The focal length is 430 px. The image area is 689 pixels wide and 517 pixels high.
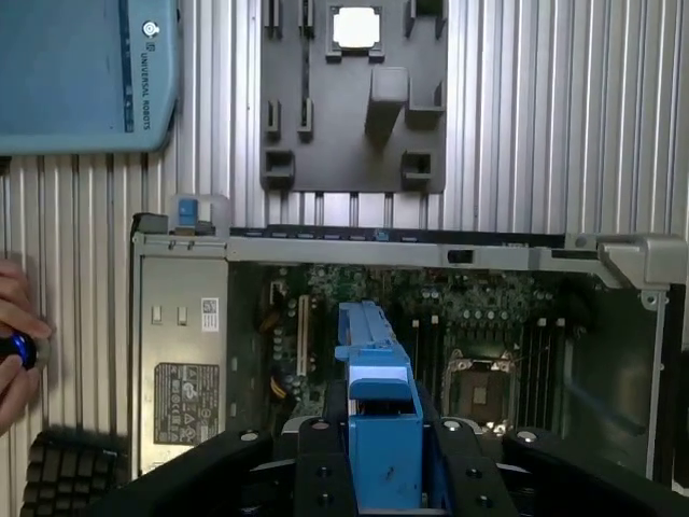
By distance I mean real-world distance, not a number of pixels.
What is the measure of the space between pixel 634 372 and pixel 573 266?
4.14 inches

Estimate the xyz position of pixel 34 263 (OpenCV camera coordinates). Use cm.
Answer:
(-36.2, 0.0, 49.2)

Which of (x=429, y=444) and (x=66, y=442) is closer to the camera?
(x=429, y=444)

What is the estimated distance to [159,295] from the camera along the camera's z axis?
0.318 meters

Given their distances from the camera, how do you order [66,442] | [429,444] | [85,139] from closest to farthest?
1. [429,444]
2. [85,139]
3. [66,442]

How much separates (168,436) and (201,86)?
1.189 ft

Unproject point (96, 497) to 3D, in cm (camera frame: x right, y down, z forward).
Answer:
(-27.3, 25.8, 46.2)

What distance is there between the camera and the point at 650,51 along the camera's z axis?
0.468 m

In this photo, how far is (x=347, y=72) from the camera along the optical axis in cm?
46.5

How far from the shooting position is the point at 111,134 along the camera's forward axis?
44.4cm

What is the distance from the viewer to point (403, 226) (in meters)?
0.478

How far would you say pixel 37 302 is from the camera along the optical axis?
1.621ft

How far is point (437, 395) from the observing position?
0.465 metres

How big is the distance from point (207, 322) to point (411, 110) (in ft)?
0.946

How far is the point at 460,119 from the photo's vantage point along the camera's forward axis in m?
0.474

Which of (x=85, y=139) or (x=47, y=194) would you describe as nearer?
(x=85, y=139)

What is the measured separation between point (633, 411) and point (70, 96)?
61.7 cm
